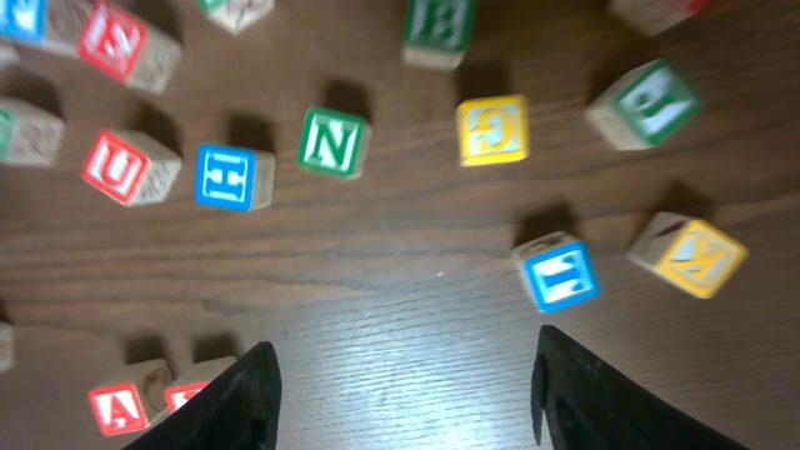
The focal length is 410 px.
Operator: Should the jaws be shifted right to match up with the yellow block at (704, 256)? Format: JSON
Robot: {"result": true}
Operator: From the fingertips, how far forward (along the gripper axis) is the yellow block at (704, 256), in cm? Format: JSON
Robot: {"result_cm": 9.8}
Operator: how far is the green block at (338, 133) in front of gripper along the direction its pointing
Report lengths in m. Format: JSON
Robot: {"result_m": 0.126}
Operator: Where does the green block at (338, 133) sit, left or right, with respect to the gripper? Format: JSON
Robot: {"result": "left"}
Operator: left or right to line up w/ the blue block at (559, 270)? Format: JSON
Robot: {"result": "right"}
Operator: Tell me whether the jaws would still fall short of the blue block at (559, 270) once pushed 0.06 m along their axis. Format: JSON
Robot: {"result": true}
